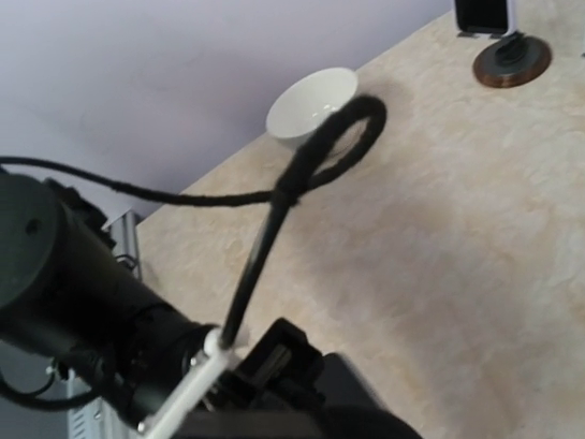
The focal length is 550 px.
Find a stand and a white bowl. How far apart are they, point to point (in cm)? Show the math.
Stand: pixel (517, 59), depth ≈ 58.4 cm
White bowl: pixel (301, 110), depth ≈ 65.9 cm
Difference in the image plane ≈ 25.3 cm
Depth difference = 65.9 − 58.4 = 7.5 cm
Total distance = √(difference in the image plane² + depth difference²) = √(25.3² + 7.5²) = 26.4 cm
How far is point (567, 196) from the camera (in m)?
0.459
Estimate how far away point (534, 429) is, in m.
0.358
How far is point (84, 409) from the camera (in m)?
0.585
